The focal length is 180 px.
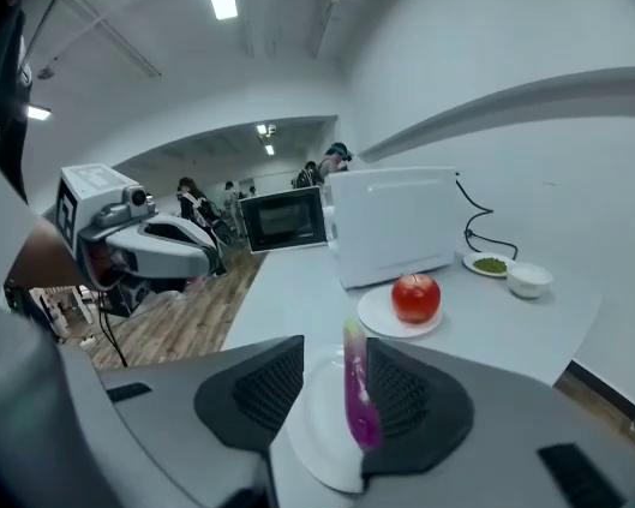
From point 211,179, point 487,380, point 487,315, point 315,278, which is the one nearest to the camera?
point 487,380

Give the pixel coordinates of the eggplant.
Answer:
[358,399]

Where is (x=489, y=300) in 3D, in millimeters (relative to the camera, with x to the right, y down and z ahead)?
(329, 94, 256)

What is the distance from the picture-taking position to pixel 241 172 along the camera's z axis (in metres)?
4.350

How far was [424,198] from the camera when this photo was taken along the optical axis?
0.334 metres

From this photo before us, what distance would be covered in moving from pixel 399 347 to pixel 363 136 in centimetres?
269.8

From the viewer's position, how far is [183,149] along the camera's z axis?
3743 mm

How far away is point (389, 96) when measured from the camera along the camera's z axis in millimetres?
1364

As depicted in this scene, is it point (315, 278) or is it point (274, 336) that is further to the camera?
point (315, 278)

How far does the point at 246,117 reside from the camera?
2096mm

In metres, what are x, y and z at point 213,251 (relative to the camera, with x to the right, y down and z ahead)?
(-0.099, -0.002, 0.161)

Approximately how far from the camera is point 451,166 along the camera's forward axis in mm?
1088

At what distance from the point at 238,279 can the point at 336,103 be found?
117.33 inches

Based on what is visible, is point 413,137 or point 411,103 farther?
point 413,137

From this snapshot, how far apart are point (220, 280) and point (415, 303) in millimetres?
2903

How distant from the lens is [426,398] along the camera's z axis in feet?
0.159

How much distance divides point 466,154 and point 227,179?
496.4cm

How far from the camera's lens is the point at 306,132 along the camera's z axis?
3986 mm
